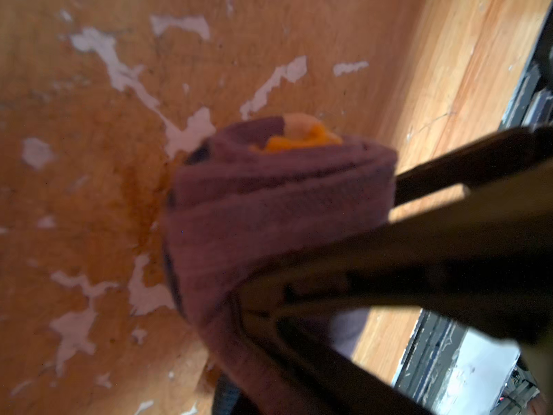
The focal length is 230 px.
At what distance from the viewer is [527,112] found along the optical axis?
17.6 cm

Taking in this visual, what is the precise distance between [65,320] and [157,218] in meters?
0.036

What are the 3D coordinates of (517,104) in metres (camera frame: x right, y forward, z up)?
(0.191, 0.165, 0.076)

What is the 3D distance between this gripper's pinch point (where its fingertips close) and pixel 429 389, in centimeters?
24.6

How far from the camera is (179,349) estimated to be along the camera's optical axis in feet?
0.302

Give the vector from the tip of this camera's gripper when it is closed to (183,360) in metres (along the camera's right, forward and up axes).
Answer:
(-0.043, -0.001, -0.006)

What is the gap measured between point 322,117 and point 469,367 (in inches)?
15.26

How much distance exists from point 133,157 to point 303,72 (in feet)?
0.200

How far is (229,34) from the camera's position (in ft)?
0.228

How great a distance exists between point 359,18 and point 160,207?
0.097m

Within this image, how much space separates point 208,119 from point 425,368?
285 millimetres

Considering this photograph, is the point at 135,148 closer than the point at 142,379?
Yes

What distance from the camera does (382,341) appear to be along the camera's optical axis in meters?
0.163

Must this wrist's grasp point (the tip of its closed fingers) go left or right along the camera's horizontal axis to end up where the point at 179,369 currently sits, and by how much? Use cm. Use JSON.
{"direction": "left", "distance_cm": 4.5}

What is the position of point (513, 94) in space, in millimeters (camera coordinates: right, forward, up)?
(179, 158, 80)

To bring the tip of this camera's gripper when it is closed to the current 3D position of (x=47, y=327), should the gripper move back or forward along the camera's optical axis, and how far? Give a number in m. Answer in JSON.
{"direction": "back", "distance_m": 0.023}

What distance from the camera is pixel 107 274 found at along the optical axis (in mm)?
75

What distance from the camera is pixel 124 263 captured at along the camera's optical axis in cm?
7.6

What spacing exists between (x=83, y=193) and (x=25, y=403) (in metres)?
0.060

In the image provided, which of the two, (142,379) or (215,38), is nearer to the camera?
(215,38)

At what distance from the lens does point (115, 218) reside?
0.071 m

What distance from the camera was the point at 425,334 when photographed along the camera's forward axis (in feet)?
0.666

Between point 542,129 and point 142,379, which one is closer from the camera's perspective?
point 542,129

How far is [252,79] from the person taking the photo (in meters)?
0.076

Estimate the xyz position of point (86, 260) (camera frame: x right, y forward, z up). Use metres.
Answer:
(-0.053, 0.071, -0.014)
